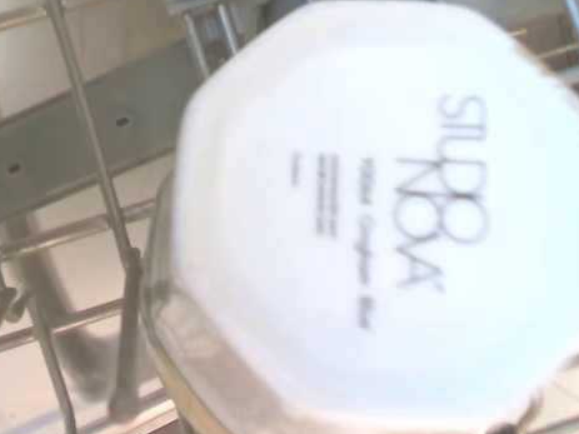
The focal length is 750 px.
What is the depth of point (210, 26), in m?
0.221
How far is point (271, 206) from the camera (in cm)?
10.9
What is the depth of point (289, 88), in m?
0.115
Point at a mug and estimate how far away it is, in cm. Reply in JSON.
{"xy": [382, 224], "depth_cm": 10.7}
